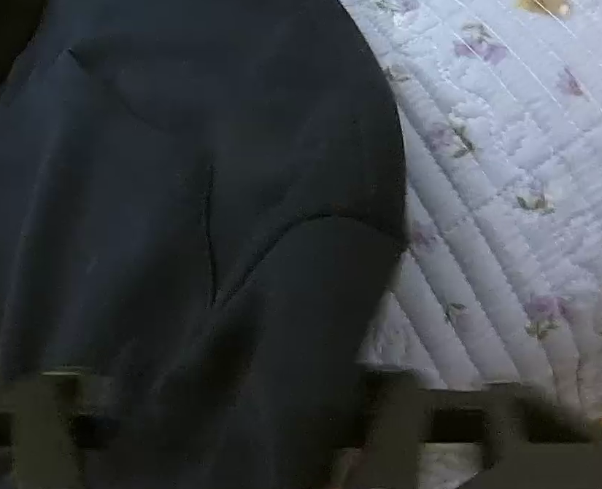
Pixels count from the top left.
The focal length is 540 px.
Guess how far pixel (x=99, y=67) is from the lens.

25.2 cm or so.

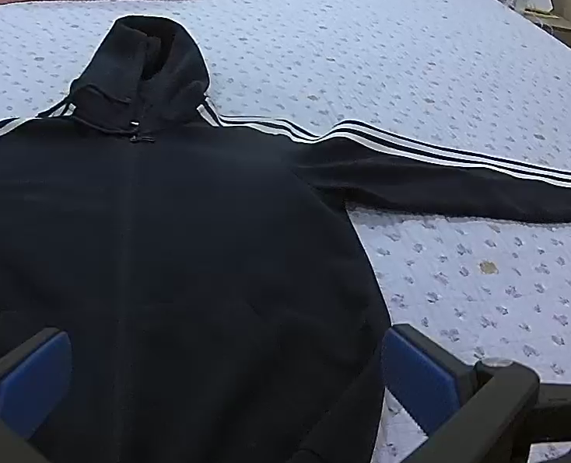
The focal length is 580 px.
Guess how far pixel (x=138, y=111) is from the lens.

78.7 cm or so.

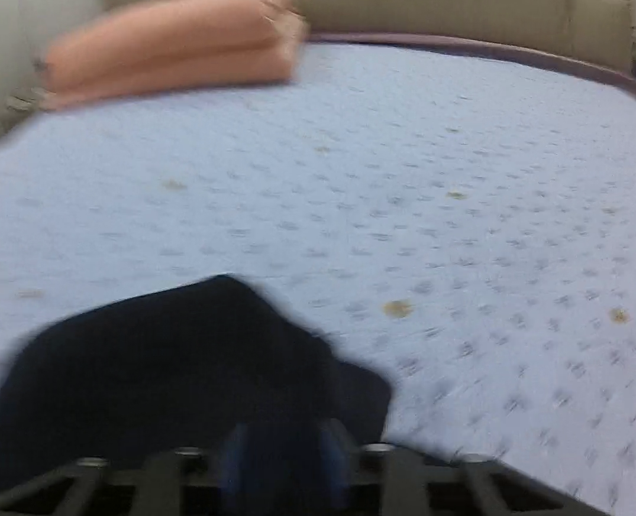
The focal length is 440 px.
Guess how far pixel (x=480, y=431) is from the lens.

26.8 cm or so.

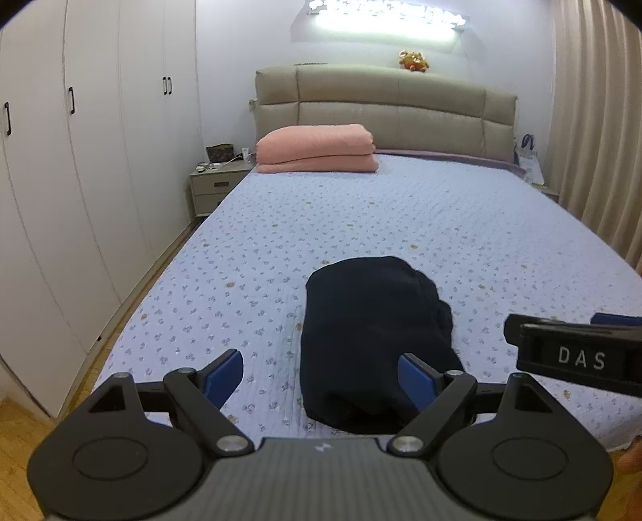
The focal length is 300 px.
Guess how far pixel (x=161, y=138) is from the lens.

152.4 cm or so.

